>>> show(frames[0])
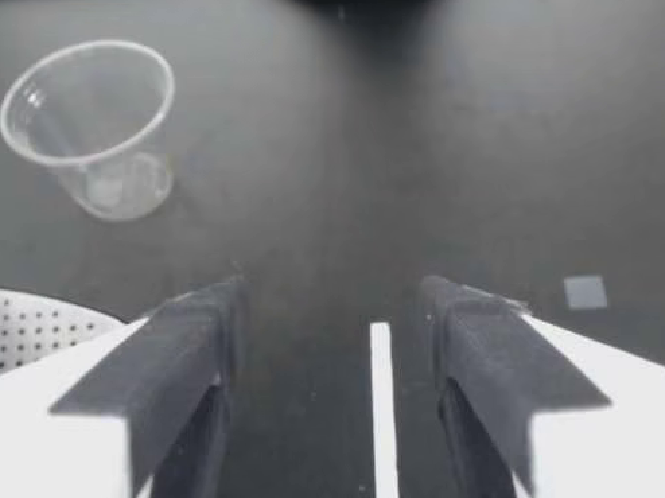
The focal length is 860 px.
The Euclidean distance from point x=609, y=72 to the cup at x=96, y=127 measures 304 mm.
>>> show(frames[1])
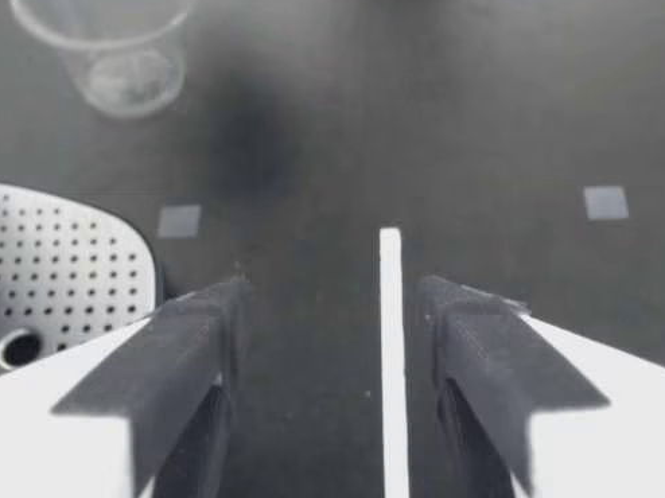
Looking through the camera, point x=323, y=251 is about 408 mm away.
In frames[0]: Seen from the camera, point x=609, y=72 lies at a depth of 513 mm.
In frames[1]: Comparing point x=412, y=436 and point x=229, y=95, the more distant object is point x=229, y=95.
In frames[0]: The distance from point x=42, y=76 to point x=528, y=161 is 269 mm.
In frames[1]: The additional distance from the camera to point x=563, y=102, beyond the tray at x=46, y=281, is 61 mm.
